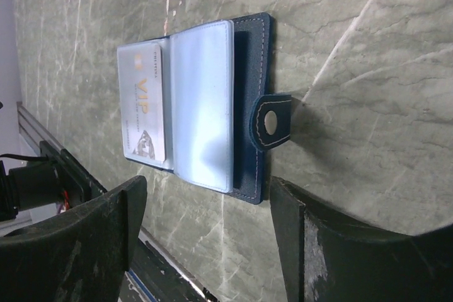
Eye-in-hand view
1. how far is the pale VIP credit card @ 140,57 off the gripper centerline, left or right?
Roughly 5.5 cm to the left.
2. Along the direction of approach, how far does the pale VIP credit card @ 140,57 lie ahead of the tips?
Still 10.7 cm.
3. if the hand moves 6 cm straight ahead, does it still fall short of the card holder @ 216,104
No.
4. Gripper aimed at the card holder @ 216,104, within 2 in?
Yes.
